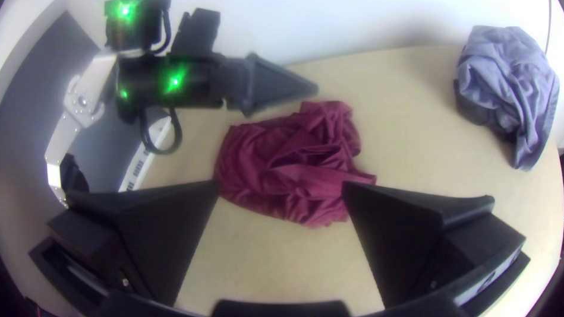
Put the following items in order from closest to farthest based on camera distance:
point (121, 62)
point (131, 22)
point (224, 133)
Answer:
point (131, 22)
point (121, 62)
point (224, 133)

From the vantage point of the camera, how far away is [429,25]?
0.360 m

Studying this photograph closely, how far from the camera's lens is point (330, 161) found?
0.288 m

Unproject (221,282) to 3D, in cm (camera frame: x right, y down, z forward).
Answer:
(-11.1, 23.7, 32.2)

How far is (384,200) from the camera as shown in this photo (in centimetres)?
7.2

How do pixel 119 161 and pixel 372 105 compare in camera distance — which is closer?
pixel 372 105

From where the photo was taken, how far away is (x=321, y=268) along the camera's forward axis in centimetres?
26.1

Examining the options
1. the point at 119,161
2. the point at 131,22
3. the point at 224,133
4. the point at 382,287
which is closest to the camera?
the point at 382,287

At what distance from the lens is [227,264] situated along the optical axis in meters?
0.338

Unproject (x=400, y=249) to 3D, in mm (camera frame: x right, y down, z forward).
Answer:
(43, 34, 60)

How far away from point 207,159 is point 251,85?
0.398m

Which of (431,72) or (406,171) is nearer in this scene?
(406,171)

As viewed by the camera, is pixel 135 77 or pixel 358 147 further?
pixel 358 147

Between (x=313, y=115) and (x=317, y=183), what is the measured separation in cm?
12.6

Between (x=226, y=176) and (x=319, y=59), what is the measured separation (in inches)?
19.21

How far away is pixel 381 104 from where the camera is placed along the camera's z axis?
1.116 ft

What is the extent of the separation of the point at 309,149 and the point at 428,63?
32.4 centimetres

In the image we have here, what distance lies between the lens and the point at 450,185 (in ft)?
0.701

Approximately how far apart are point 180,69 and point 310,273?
0.305m

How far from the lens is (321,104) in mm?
349

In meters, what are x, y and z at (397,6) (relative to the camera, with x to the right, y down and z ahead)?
(0.307, -0.385, 0.358)

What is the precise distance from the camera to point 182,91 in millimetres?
171

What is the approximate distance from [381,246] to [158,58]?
0.228 metres
